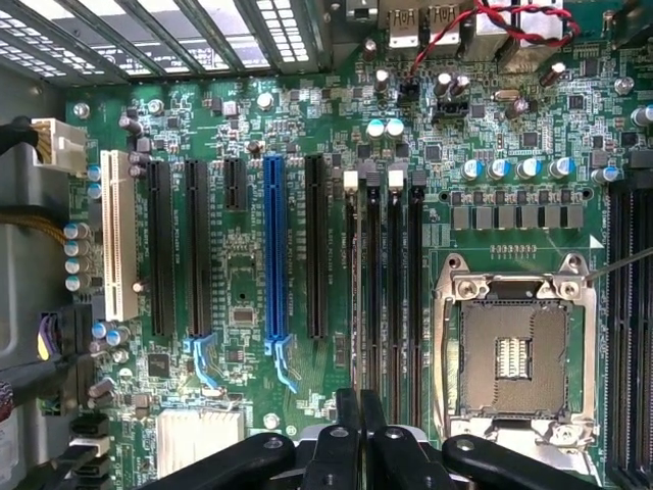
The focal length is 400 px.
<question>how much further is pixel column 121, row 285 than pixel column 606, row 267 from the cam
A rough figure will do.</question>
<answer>3cm</answer>
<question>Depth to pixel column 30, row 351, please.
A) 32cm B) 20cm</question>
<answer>B</answer>
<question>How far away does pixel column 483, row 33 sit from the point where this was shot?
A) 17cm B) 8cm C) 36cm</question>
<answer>A</answer>
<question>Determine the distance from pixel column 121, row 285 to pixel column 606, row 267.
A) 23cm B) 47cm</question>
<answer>A</answer>
